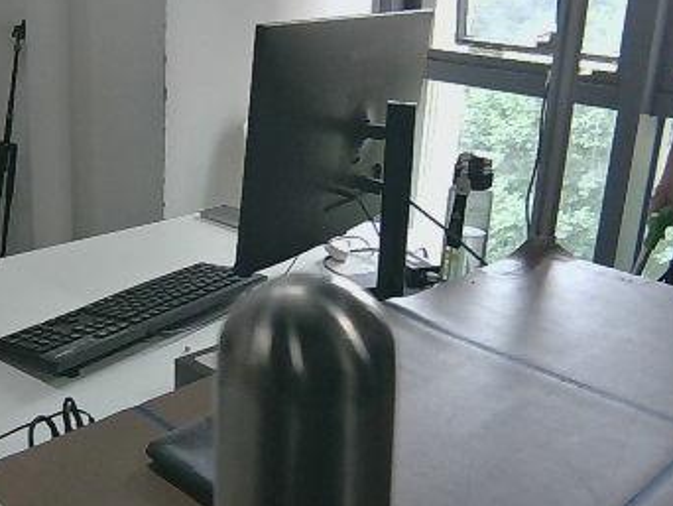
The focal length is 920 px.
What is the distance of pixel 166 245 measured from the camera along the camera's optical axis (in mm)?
1671

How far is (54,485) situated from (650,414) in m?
0.599

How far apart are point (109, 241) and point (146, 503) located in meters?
0.991

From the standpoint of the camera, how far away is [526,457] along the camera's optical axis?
0.871m

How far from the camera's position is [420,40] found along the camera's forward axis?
1454mm

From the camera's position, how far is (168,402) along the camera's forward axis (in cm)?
90.1

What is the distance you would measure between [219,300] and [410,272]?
1.001ft

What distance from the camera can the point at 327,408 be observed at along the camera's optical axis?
0.320 feet

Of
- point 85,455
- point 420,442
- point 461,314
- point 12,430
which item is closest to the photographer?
point 85,455

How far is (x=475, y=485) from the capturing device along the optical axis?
0.816m

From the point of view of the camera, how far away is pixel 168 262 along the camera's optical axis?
1579mm

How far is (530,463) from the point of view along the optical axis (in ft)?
2.823

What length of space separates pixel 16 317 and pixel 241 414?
50.94 inches

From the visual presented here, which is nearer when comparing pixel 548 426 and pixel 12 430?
pixel 548 426

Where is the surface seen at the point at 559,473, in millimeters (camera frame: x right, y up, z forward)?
(198, -197, 851)

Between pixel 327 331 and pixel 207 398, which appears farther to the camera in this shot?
pixel 207 398

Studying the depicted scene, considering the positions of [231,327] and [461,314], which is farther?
[461,314]

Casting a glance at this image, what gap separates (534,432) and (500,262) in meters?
0.509

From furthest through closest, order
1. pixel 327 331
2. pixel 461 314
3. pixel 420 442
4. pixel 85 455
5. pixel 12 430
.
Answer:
pixel 461 314 → pixel 12 430 → pixel 420 442 → pixel 85 455 → pixel 327 331

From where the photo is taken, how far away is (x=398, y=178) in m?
1.318

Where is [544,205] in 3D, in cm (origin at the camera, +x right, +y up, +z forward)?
(30.8, 7.1, 141.9)

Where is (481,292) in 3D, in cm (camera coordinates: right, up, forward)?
(19.4, -5.3, 127.3)

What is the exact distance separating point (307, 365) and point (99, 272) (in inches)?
57.57
